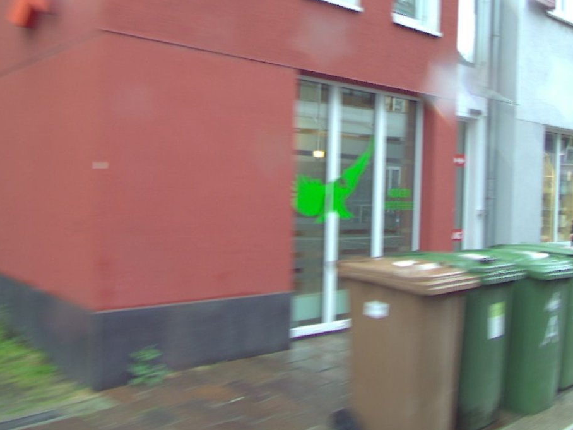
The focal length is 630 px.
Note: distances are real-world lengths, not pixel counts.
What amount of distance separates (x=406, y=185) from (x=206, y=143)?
3199 millimetres

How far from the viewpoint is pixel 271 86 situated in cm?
545

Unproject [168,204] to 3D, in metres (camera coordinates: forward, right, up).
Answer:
(4.75, -0.91, 0.08)

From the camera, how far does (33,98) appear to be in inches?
210

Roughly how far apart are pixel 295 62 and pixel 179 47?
4.14 ft

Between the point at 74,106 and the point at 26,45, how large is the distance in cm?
127

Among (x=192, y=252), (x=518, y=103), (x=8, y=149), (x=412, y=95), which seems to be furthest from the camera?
(x=518, y=103)

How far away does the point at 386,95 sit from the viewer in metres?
6.83

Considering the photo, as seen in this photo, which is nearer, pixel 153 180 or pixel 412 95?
pixel 153 180

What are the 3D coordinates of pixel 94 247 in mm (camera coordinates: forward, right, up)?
(4390, -1382, -230)

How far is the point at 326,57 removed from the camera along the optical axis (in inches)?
233

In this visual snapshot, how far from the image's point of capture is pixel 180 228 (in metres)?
4.85

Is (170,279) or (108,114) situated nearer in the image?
(108,114)

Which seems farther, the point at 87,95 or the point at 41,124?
the point at 41,124

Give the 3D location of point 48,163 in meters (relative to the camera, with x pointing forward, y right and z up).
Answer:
(5.07, -2.00, 0.42)

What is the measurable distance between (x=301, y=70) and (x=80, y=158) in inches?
92.2

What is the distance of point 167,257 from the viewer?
478 cm

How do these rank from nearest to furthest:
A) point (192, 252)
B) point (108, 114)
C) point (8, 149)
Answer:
point (108, 114) → point (192, 252) → point (8, 149)

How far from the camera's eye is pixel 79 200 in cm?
459

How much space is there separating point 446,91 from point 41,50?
175 inches

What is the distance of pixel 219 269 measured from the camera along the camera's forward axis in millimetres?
5140

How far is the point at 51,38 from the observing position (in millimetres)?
4993

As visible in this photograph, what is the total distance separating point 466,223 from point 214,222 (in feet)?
15.2
